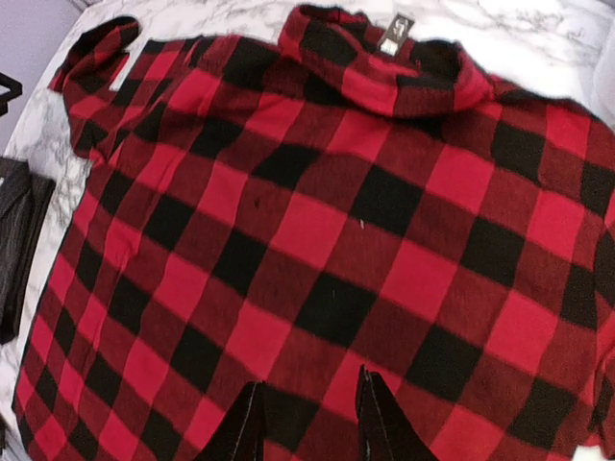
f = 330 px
> Need to align with the check fabric at <312, 206>: what's my horizontal and vertical correction?
right: 0.8 centimetres / up: 0.3 centimetres
> How should the TCP move, along its own three axes, to reach the collar at <432, 79>?
right: 8.7 centimetres / up: 9.2 centimetres / forward: 15.1 centimetres
> Is the cloth at <26, 192> left or right of the robot hand?
left
> distance from camera to the cloth at <26, 192>?
31.7 centimetres
> how far in front of the tool tip is the check fabric at <312, 206>, along the approach
14.6 centimetres
